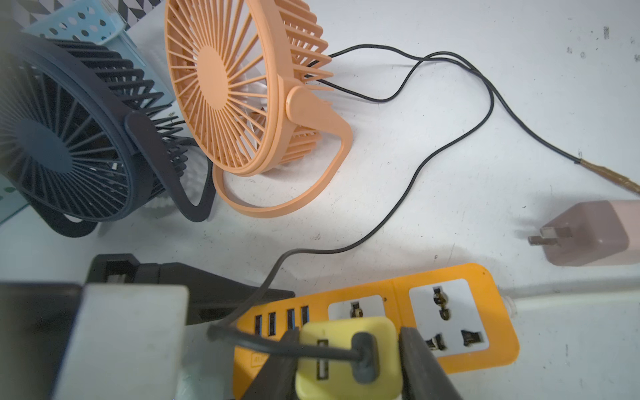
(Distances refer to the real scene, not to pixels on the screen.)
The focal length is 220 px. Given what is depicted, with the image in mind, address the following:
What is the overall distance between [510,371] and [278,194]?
207mm

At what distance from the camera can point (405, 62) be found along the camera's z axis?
265 mm

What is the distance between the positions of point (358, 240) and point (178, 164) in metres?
0.18

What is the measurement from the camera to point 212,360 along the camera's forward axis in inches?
6.55

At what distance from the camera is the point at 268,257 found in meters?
0.19

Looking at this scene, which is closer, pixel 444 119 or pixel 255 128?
pixel 255 128

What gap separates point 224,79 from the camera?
0.496ft

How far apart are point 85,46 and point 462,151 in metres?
0.30

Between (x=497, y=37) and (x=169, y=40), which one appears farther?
(x=497, y=37)

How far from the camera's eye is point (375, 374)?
0.06m

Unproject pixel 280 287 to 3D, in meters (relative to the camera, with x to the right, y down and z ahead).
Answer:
(-0.041, 0.060, 0.179)

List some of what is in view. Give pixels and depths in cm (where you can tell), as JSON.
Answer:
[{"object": "orange desk fan", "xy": [221, 76], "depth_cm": 15.2}, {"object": "pink-brown adapter", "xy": [595, 235], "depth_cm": 12.0}, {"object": "orange power strip", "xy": [498, 353], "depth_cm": 11.0}, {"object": "dark blue fan", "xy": [51, 148]}, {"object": "yellow adapter", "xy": [388, 346], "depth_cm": 6.9}]

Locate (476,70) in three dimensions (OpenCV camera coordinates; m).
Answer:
(0.149, -0.132, 0.231)

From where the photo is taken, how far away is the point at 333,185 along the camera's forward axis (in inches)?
8.30

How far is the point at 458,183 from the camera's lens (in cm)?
18.8

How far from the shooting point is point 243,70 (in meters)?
0.14

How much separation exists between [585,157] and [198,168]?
0.36 meters
